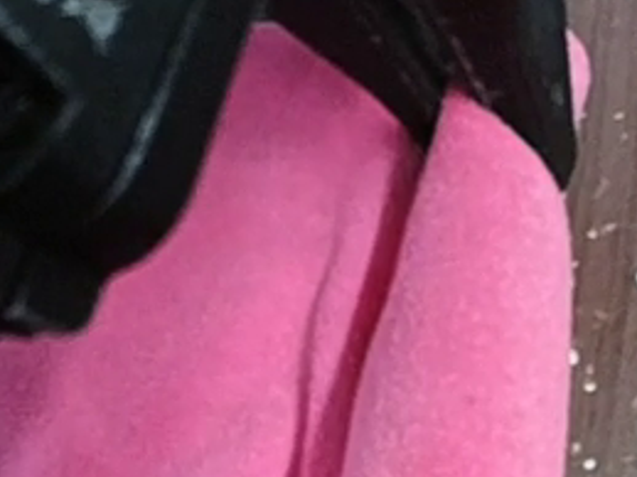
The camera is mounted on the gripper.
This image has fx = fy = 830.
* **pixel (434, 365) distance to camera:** 4.2 inches.
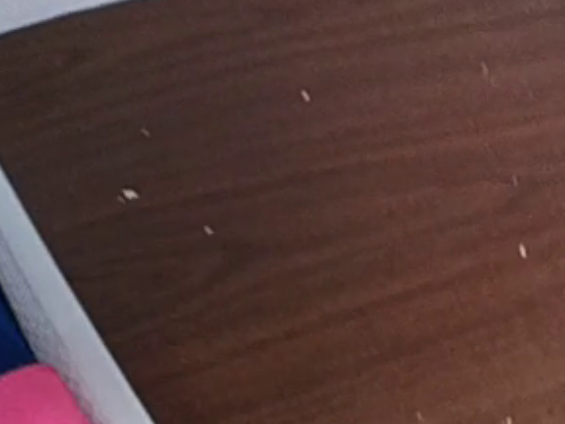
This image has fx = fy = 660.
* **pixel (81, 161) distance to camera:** 16.3 inches.
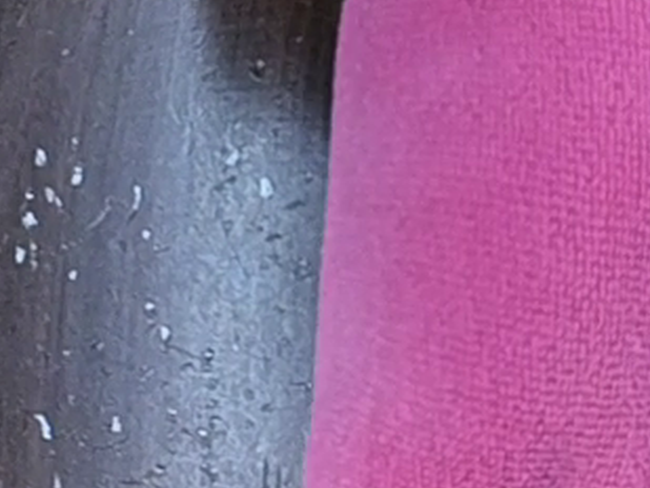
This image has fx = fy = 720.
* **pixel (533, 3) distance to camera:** 2.8 inches.
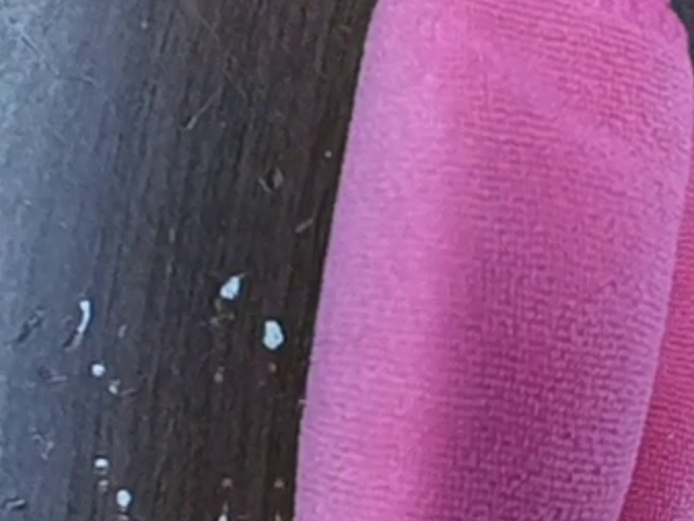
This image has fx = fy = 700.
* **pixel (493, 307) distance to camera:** 3.1 inches.
